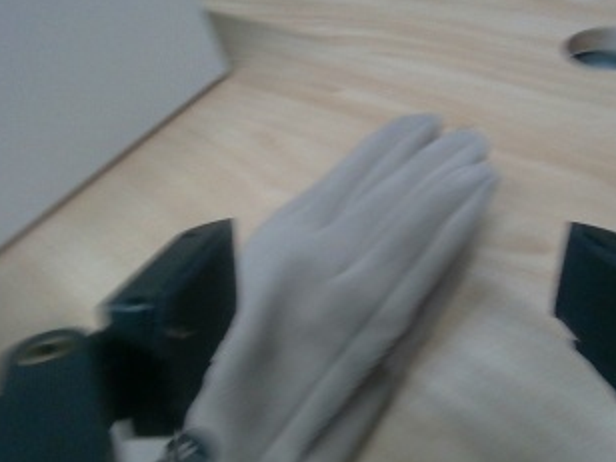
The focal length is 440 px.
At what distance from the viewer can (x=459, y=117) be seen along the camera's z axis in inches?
9.90

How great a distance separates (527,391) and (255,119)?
0.761 ft

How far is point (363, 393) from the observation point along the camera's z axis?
0.536ft

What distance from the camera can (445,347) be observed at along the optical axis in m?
0.170

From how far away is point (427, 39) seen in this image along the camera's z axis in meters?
0.313

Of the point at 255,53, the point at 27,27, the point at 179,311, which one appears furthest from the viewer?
the point at 255,53

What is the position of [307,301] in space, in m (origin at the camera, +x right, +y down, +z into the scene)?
(0.000, 0.027, 0.171)

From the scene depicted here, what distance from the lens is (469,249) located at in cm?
19.4

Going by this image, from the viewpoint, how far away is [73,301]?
0.239 m

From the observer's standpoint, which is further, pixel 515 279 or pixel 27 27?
pixel 27 27

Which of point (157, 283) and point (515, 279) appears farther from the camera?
point (515, 279)

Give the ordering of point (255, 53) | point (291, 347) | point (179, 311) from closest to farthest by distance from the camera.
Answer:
1. point (179, 311)
2. point (291, 347)
3. point (255, 53)

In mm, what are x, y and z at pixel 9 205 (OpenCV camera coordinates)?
(-172, -15, 270)

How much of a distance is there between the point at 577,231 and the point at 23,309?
0.263 m

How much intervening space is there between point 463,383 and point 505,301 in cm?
4.0

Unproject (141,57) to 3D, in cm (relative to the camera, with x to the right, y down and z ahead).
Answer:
(-10.6, -11.2, 28.9)

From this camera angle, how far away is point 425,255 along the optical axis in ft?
0.561

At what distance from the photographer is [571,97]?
0.782 ft

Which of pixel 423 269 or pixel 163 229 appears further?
pixel 163 229

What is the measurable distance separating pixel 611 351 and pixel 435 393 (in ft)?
0.315

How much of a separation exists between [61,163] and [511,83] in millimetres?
283

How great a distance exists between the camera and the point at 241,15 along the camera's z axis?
1.343 feet

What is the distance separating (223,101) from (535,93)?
8.36 inches
